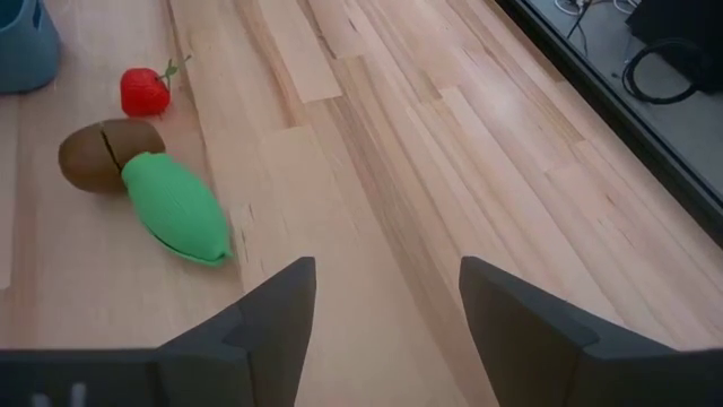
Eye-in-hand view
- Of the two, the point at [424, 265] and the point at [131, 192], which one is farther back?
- the point at [424, 265]
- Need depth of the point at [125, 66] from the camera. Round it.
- 35 centimetres
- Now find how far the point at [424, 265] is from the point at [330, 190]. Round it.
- 10 centimetres
